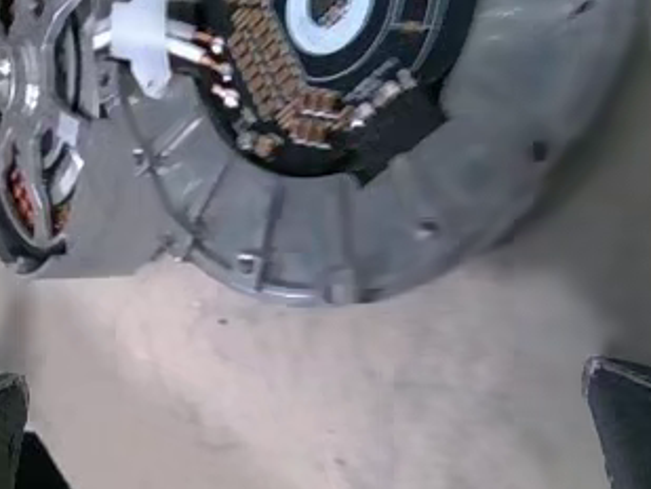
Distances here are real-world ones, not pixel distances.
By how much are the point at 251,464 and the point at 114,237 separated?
60 millimetres

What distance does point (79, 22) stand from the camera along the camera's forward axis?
0.590 ft

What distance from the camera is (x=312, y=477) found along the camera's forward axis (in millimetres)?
164

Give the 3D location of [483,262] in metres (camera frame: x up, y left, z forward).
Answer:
(-0.003, -0.023, 0.125)

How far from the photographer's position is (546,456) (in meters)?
0.119

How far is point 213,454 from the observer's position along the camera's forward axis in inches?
7.65

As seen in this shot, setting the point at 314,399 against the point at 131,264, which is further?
the point at 131,264

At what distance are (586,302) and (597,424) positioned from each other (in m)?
0.017

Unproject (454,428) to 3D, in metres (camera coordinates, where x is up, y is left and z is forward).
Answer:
(-0.029, -0.020, 0.133)

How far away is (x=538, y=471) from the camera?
12.0 centimetres

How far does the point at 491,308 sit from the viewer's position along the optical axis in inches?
4.92

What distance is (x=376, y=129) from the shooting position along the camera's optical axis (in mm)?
125

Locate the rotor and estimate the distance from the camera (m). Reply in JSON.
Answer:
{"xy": [411, 49], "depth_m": 0.121}

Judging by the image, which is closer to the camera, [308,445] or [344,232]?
[344,232]

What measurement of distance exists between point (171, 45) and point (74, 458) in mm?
153

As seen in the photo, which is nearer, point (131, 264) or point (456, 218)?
point (456, 218)

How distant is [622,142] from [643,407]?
34 millimetres

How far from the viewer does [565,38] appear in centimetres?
10.7
